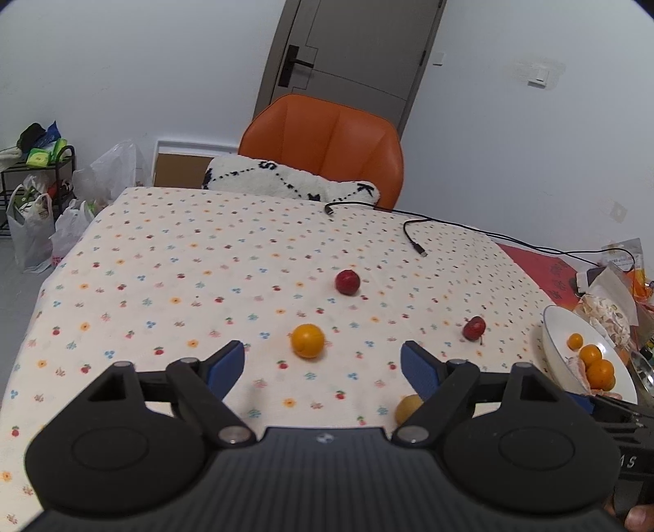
Operator: How far should the jaws open to grab the small red fruit @ x=346, y=281 (m)? Reply in plain English.
Robot: The small red fruit @ x=346, y=281 is roughly 0.025 m across.
Operator: How far off is the small red fruit @ x=346, y=281 from whoever took this picture (m)? Reply in plain English.
Robot: The small red fruit @ x=346, y=281 has a depth from the camera of 0.296 m.
Operator: Can you estimate how wide the orange fruit @ x=307, y=339 actually is (m)? Reply in plain English.
Robot: For the orange fruit @ x=307, y=339, the width is 0.025 m.
Operator: Ranking the small orange @ x=575, y=340 and the orange fruit @ x=307, y=339 by distance from the camera, which comes out farther? Reply in plain English.
Robot: Of the small orange @ x=575, y=340 and the orange fruit @ x=307, y=339, the more distant from the viewpoint is the small orange.
